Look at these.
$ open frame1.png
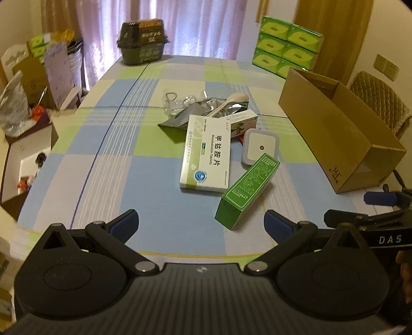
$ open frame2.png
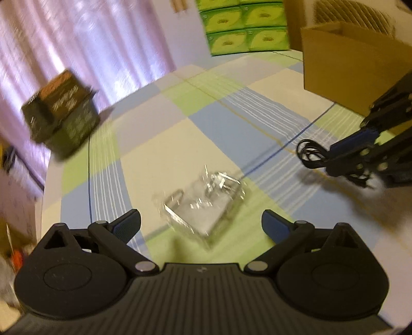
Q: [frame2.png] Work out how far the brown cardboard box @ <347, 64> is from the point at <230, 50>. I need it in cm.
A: Approximately 41.4 centimeters
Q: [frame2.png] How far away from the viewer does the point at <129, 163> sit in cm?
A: Approximately 30.4 centimeters
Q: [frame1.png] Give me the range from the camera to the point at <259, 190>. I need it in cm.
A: Approximately 23.6 centimeters
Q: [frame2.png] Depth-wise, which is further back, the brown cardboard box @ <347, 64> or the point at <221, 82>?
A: The point at <221, 82>
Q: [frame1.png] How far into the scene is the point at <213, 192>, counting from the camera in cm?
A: Approximately 29.4 centimeters
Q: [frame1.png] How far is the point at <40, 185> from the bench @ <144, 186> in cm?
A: Approximately 20.5 centimeters
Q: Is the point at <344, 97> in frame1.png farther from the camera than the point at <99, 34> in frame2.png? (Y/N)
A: N
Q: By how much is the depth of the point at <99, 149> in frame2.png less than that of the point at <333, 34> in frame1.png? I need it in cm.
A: 27.7 centimeters
